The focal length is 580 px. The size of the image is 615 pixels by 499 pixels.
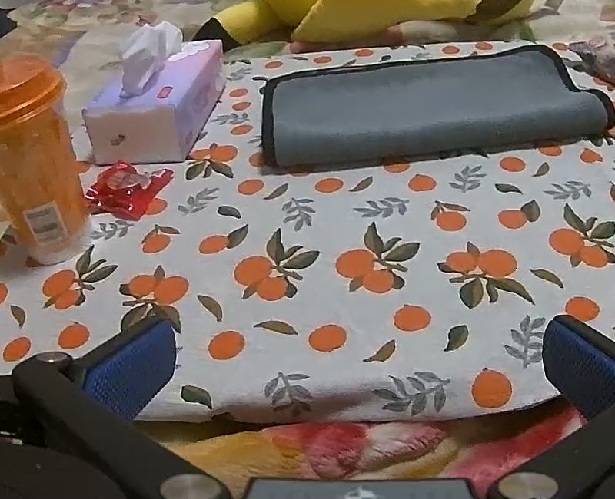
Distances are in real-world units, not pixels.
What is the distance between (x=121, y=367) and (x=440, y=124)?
0.376 m

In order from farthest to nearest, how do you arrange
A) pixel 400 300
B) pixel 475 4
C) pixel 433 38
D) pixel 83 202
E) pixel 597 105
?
pixel 433 38, pixel 475 4, pixel 597 105, pixel 83 202, pixel 400 300

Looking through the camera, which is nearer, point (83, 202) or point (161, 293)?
point (161, 293)

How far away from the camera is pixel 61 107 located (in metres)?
0.349

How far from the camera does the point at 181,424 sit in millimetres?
296

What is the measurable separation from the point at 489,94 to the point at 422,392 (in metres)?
0.321

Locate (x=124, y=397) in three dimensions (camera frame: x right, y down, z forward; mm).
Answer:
(-41, 34, 122)

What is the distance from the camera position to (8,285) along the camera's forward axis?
37.8cm

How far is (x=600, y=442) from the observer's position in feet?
0.224

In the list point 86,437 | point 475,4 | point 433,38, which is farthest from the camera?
point 433,38

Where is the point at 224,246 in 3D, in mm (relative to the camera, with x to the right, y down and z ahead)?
(-56, -2, 389)

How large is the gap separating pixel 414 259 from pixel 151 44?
0.284m

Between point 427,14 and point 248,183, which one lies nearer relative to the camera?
point 248,183

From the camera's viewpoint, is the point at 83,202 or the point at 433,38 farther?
the point at 433,38

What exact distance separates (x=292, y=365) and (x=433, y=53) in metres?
0.453

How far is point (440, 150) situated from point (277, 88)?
192 millimetres

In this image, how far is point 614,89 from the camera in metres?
0.511

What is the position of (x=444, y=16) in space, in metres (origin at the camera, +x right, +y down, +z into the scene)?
(0.169, -0.291, 0.660)

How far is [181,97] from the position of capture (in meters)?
0.465

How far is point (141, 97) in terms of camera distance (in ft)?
1.518

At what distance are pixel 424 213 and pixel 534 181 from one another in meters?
0.094

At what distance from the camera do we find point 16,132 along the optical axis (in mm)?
322

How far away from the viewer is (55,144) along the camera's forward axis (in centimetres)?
35.3
